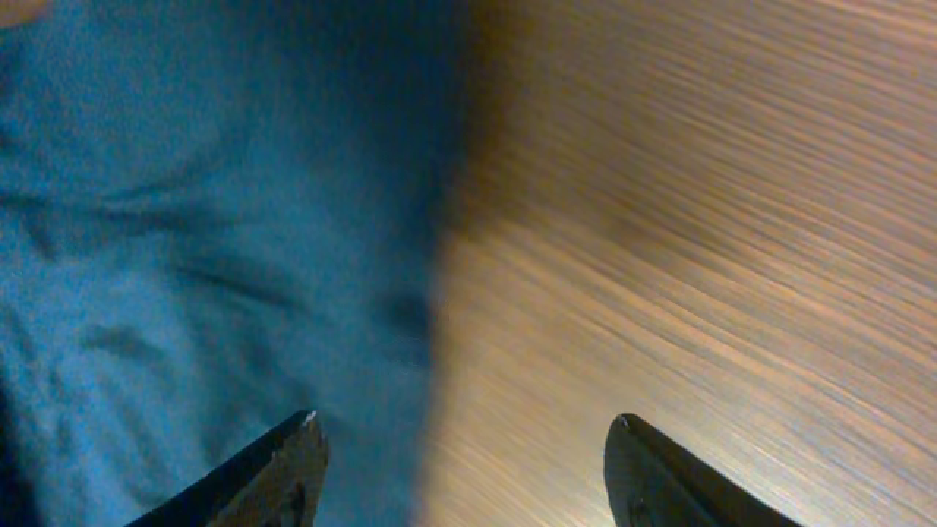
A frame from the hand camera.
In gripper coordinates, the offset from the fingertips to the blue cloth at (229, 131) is 3.3 inches to the left, 1.7 inches up and 3.9 inches forward.
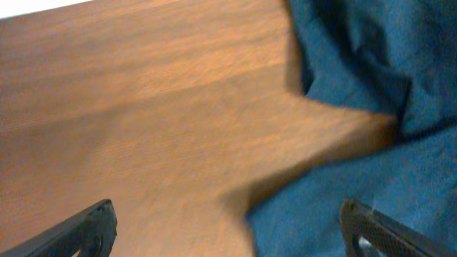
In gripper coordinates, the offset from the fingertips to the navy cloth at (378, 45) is 6.4 inches to the right, 1.7 inches up and 7.6 inches forward.
